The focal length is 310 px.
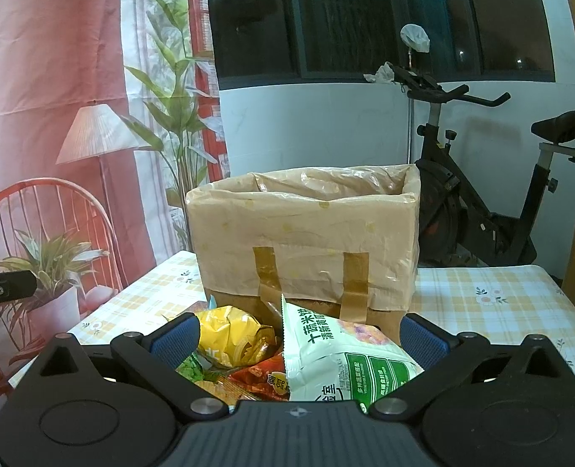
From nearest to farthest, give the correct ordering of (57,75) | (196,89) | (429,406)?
(429,406), (57,75), (196,89)

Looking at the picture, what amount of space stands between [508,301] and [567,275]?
390mm

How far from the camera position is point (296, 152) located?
57.10 inches

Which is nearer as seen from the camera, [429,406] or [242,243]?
[429,406]

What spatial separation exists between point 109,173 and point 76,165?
94mm

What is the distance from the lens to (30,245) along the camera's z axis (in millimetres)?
470

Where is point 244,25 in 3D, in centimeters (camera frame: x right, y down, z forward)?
(-22.7, -105.1, 132.7)

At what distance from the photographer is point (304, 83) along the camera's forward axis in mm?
1395

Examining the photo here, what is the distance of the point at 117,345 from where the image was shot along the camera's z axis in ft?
0.256

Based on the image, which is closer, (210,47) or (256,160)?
(210,47)

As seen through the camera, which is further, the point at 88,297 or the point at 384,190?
the point at 88,297

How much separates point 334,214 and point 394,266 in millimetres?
84

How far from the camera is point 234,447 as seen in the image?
0.144 ft

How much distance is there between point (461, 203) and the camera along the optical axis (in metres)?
1.271

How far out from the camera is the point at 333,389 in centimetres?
20.7

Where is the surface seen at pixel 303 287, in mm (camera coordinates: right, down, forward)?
(19, 64, 371)

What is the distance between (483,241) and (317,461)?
137.6 centimetres

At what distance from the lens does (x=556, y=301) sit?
1.278 ft

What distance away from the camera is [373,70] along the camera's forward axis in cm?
163.4

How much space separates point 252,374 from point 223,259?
0.161 meters

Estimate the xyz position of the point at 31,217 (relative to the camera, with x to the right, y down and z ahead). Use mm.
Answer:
(-509, -34, 470)

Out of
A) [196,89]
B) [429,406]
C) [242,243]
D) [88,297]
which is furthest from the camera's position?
[196,89]

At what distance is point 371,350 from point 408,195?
0.157 meters
